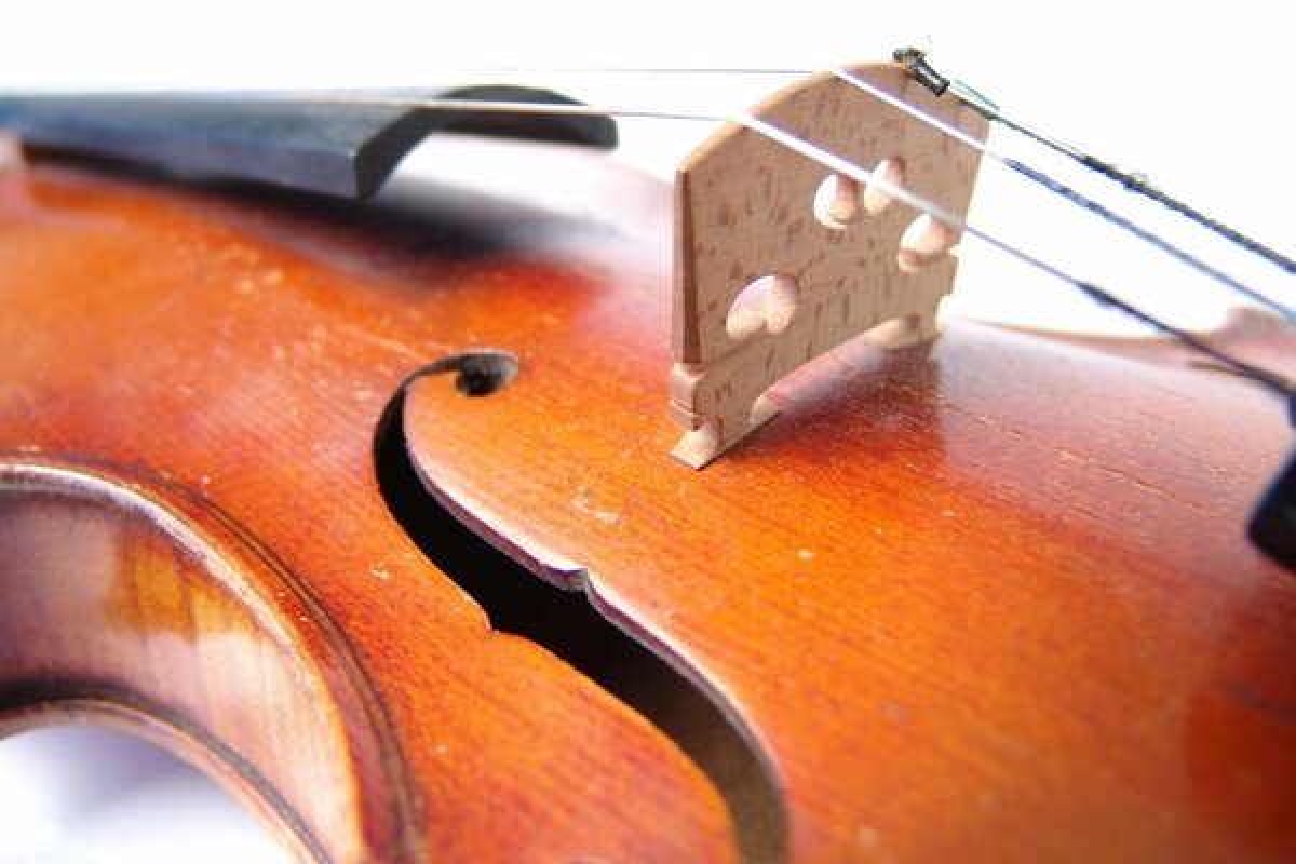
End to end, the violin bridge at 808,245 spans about 4.0 centimetres.
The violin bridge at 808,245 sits 11.6 centimetres from the camera.
